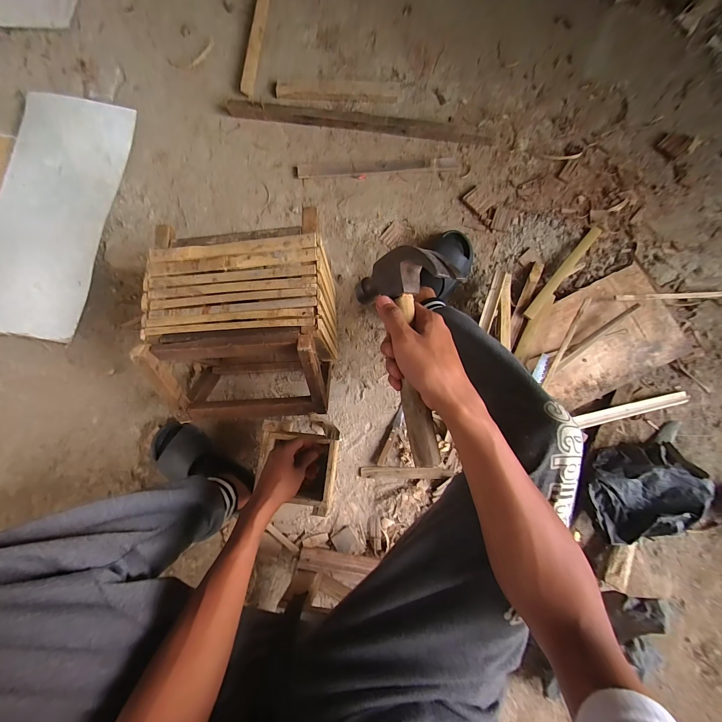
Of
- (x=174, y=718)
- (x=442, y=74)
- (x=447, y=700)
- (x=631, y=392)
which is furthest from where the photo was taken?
(x=442, y=74)

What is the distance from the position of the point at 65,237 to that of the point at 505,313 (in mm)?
1036

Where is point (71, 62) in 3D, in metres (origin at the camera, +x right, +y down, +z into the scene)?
(-0.772, -0.796, 0.825)

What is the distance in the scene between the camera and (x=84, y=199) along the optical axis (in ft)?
2.459

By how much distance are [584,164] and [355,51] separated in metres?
0.671

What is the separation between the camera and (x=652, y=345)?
68.7 cm

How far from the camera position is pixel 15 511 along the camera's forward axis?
670 mm

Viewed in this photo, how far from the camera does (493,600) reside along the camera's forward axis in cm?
31.8

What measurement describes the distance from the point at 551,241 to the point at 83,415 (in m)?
1.158

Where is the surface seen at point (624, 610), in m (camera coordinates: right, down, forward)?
(0.441, 0.418, 0.518)

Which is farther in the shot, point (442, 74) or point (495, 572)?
point (442, 74)

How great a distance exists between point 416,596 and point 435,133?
0.940 metres

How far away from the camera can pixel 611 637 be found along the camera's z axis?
0.844 ft

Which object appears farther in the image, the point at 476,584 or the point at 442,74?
the point at 442,74

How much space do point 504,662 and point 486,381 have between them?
29.6cm

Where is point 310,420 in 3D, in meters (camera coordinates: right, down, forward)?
(-0.116, 0.137, 0.708)

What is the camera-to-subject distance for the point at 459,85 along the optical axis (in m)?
0.812

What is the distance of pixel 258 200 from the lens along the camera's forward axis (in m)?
0.756

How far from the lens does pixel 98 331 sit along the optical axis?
0.732 meters

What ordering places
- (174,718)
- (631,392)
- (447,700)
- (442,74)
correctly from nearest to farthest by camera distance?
(174,718), (447,700), (631,392), (442,74)

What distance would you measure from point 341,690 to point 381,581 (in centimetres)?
10.2

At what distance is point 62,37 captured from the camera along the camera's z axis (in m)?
0.844
